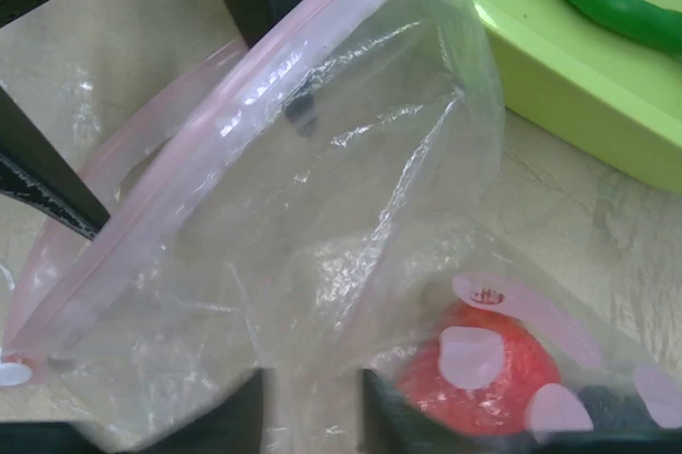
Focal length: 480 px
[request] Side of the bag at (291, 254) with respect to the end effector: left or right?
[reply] left
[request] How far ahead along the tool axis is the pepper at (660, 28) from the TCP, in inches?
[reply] approx. 6.5in
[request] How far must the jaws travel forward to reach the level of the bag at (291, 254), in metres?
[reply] approx. 0.087m
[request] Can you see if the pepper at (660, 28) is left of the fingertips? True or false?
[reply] false
